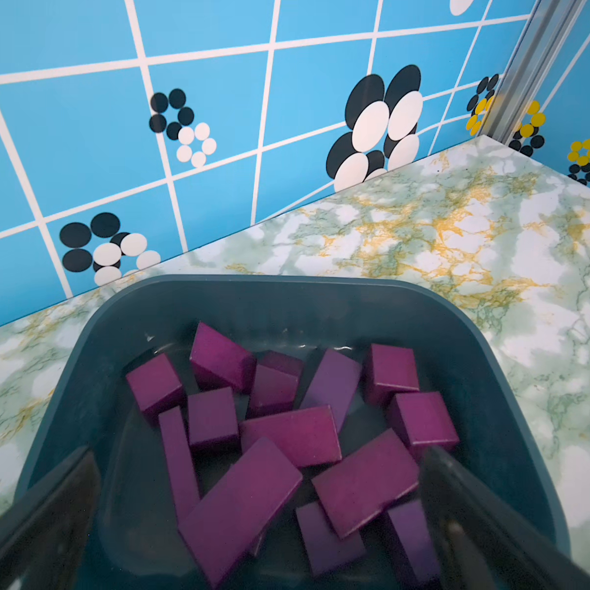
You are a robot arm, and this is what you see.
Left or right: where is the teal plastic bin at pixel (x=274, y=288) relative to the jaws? Right.
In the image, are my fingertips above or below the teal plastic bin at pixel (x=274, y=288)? Below.
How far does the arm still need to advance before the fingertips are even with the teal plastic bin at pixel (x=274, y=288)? Approximately 13.8 cm.
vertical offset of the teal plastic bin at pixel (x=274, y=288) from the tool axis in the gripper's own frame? Down by 2.2 cm.
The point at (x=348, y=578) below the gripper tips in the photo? Yes.
